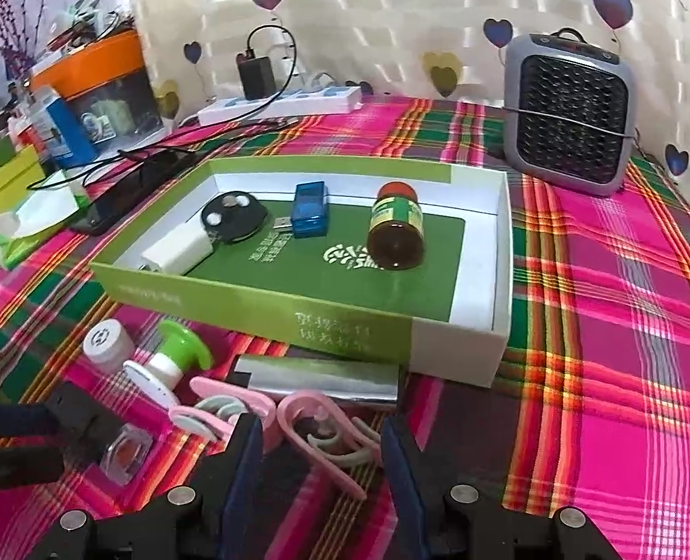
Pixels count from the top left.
So how far away from us is the silver bar @ x=322, y=385 in this picture? Roughly is fine. About 6 in
So how far away from us is the grey heater @ x=572, y=119 in this picture? Roughly is fine. About 9 in
So how far away from us is the brown bottle @ x=395, y=228 in this picture? Roughly is fine. About 8 in
